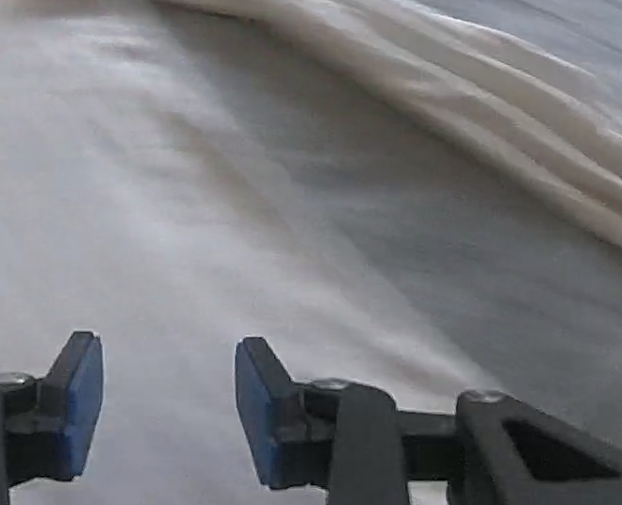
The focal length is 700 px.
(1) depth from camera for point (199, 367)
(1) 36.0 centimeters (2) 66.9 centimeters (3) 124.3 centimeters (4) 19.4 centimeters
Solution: (4)
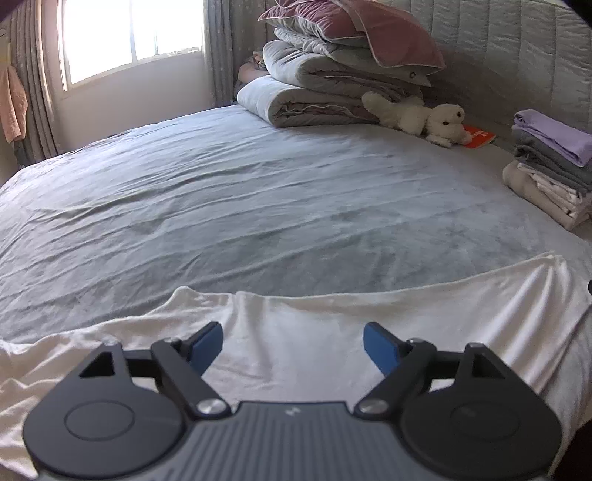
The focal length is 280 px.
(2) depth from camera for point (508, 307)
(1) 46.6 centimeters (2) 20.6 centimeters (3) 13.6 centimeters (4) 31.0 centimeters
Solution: (2)
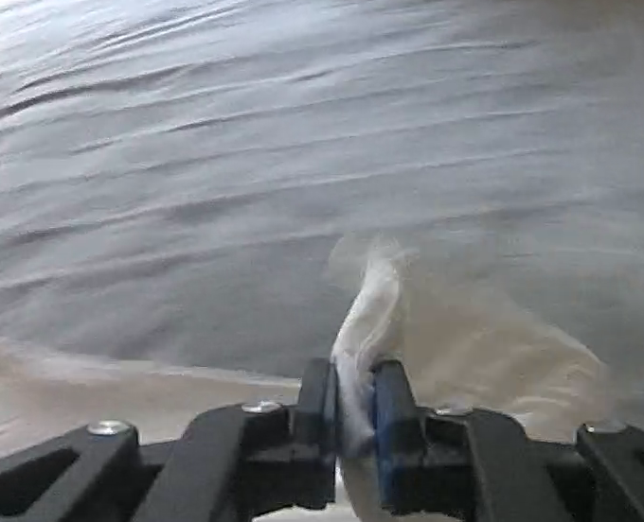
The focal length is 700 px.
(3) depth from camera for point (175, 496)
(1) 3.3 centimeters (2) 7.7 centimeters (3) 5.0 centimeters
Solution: (2)
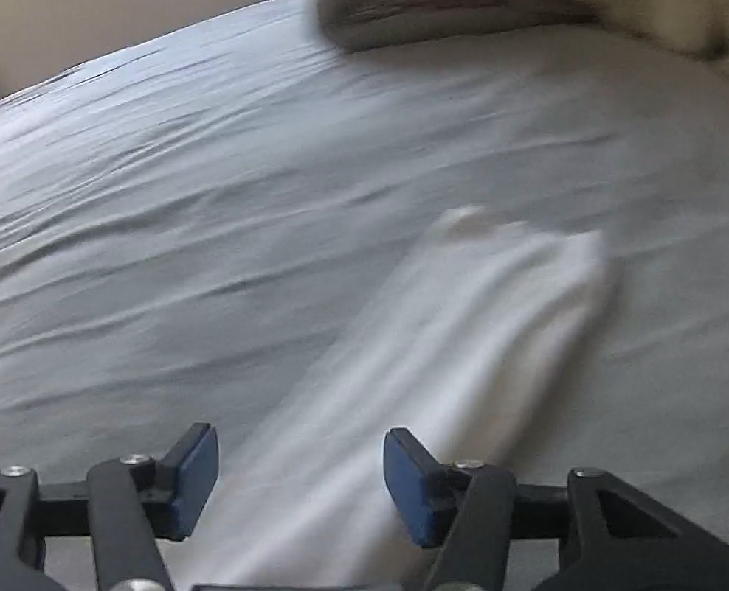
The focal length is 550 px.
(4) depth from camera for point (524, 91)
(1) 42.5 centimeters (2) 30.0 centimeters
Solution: (1)
